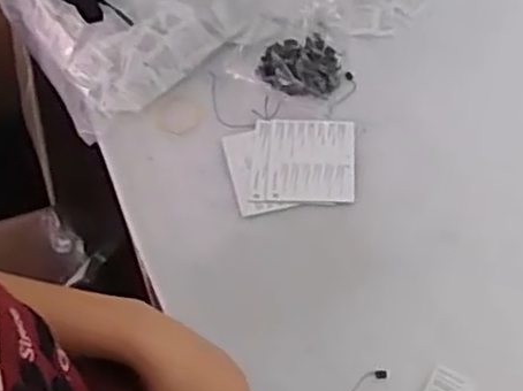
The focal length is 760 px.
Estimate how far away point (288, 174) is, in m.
0.794
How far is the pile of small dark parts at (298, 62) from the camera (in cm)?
83.5
